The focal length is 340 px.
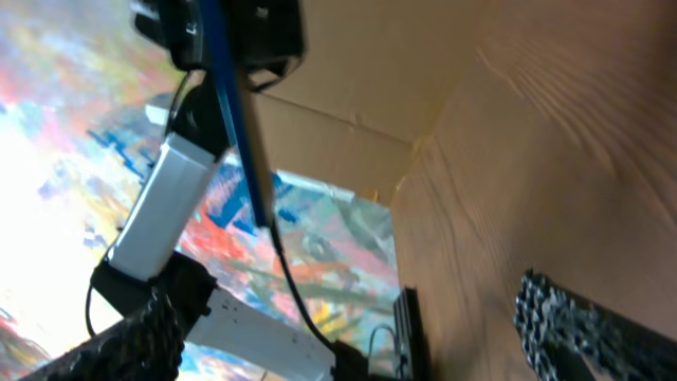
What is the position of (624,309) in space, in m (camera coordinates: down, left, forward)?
(0.100, -0.239, 0.281)

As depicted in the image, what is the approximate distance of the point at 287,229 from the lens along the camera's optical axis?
3.665 ft

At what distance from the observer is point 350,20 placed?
0.743 metres

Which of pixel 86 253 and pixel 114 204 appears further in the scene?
pixel 86 253

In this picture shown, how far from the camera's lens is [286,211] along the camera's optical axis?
107.7cm

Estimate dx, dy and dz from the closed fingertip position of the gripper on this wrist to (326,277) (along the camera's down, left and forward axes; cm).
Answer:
(28.6, 3.2, 114.4)

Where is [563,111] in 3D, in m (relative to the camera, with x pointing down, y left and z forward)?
(-0.095, -0.282, 0.421)

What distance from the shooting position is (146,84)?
86.5cm

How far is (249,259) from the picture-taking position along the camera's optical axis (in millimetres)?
1210

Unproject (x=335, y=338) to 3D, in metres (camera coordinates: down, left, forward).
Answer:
(0.627, -0.002, 1.439)

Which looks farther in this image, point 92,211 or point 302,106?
point 92,211

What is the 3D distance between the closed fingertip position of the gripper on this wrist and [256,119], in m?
0.137

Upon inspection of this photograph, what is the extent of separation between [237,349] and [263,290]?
2.962ft

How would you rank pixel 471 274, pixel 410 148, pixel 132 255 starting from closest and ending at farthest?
pixel 132 255
pixel 471 274
pixel 410 148

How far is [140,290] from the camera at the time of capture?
376mm

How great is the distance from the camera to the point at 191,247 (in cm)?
119.3

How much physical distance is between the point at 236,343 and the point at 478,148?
0.490m

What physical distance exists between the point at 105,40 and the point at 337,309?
112.6cm

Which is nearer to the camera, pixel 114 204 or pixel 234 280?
pixel 114 204

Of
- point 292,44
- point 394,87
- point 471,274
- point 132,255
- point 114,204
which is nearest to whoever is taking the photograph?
point 292,44

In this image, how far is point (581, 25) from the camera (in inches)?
17.20

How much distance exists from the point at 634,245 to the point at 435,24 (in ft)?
1.981

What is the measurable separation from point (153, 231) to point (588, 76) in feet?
1.718

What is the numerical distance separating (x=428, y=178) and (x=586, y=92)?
398 millimetres

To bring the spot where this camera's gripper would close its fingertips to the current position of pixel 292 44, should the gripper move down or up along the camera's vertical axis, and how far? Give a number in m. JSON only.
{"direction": "up", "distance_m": 0.135}

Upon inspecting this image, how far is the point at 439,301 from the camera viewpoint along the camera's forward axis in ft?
1.867

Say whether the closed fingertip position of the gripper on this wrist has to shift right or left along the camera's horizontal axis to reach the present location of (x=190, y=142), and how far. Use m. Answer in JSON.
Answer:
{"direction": "left", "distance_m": 0.141}
